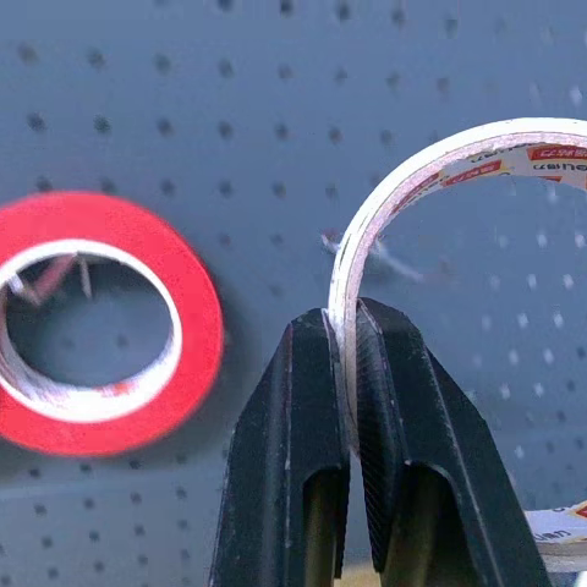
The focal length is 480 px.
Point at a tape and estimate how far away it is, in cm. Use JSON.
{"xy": [44, 415], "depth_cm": 20.1}
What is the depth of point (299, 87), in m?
0.199
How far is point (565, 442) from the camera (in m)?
0.309
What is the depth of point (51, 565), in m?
0.261
